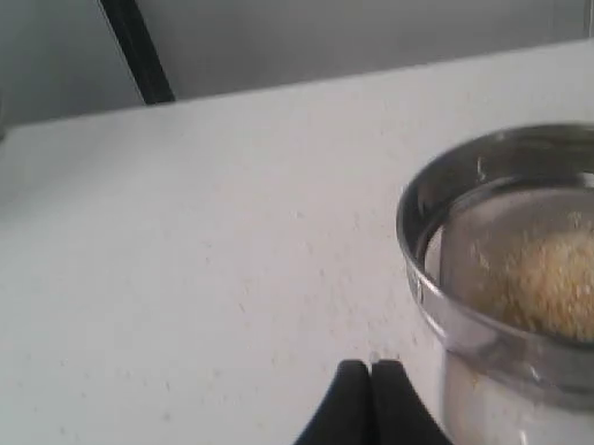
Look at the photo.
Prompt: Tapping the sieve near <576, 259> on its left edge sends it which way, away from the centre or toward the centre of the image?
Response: away from the centre

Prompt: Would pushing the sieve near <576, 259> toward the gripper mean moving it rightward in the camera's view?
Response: no

